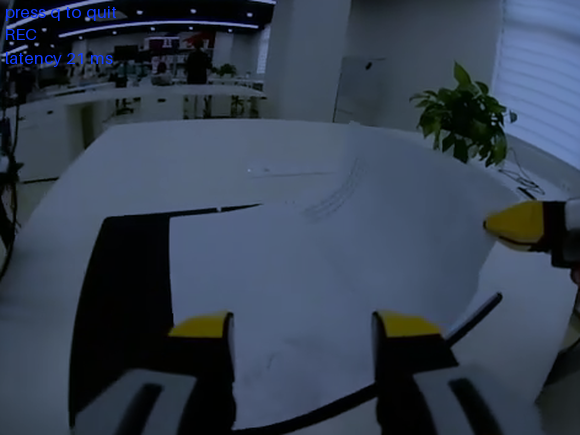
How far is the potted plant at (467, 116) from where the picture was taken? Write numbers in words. sixty-six centimetres
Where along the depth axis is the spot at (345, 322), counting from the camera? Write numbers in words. twenty-two centimetres
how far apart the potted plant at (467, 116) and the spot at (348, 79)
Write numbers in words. three hundred eleven centimetres
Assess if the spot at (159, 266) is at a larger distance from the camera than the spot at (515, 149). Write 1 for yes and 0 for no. 0
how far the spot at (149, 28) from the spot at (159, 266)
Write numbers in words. seven hundred seventy-one centimetres
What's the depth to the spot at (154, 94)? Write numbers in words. one hundred eighty-two centimetres
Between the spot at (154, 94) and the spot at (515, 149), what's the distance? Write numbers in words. three hundred twenty-five centimetres
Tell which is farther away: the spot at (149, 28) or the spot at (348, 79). the spot at (149, 28)
